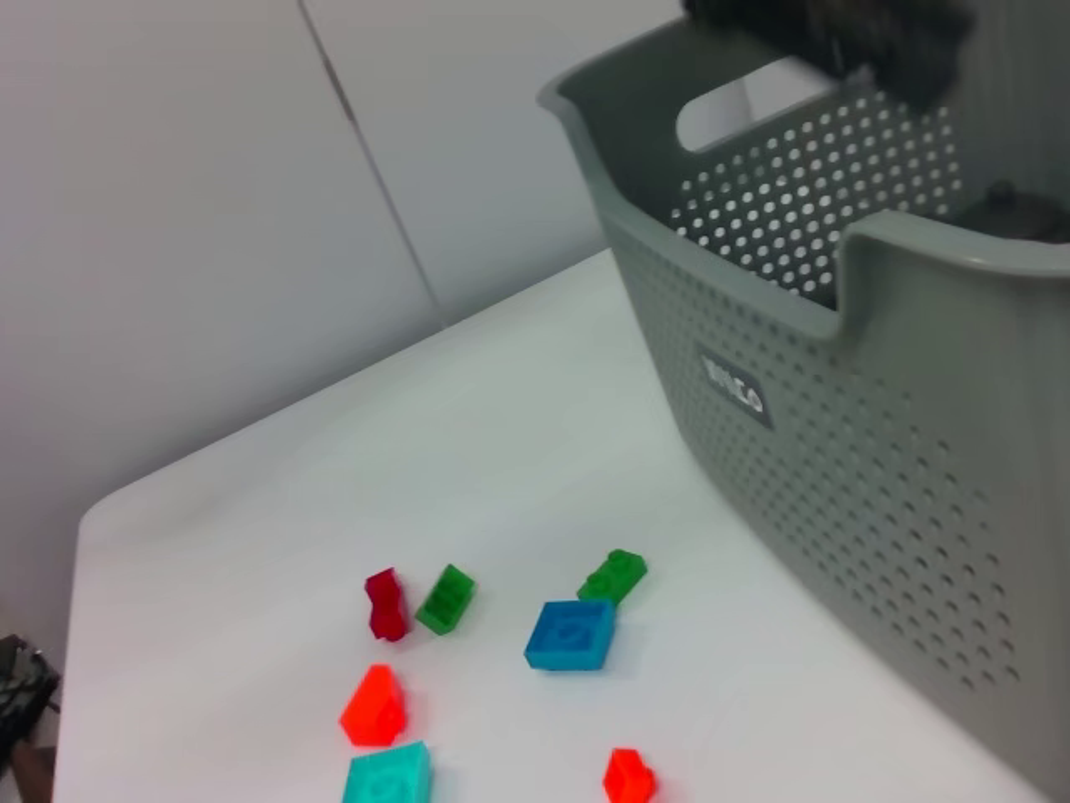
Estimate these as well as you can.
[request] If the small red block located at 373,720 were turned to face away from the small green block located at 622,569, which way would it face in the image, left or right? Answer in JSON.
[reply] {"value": "left"}
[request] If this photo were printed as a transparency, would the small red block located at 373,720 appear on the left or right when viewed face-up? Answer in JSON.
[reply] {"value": "left"}
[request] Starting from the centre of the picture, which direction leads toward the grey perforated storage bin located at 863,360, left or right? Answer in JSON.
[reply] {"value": "right"}
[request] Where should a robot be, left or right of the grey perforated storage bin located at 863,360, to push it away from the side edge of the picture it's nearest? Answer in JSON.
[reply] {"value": "right"}
